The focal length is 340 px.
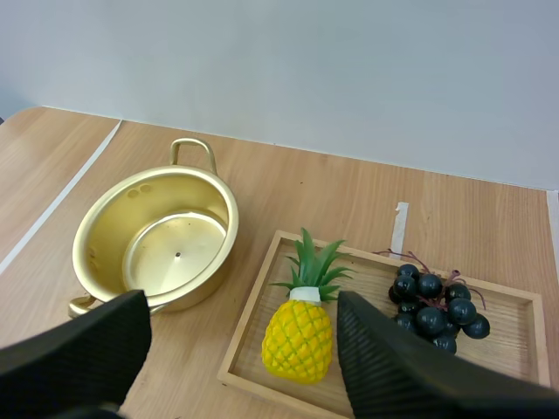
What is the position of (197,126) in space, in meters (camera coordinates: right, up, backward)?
(-0.127, 0.131, -0.511)

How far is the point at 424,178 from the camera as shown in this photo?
430 millimetres

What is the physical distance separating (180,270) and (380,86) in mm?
299

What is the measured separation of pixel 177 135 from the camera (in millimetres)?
521

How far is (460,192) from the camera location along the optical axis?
0.412 meters

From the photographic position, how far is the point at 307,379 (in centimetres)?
26.7

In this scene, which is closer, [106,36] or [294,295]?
[294,295]

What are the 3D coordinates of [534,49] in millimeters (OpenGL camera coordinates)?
(216, 140, -287)

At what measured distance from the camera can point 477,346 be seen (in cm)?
30.4

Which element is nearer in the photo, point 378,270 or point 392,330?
point 392,330

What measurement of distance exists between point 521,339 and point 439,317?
101 mm

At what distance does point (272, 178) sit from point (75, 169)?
0.975ft

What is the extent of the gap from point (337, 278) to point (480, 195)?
21.0 centimetres

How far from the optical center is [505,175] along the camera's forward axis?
0.405 meters

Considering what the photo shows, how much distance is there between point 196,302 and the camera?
354 millimetres

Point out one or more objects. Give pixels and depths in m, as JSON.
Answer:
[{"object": "wooden tray", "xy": [248, 371], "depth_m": 0.311}, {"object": "yellow pineapple", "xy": [299, 331], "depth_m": 0.271}, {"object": "gold pot", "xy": [158, 240], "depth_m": 0.407}]

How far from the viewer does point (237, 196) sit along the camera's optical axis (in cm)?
44.1

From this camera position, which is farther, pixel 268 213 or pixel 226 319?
pixel 268 213
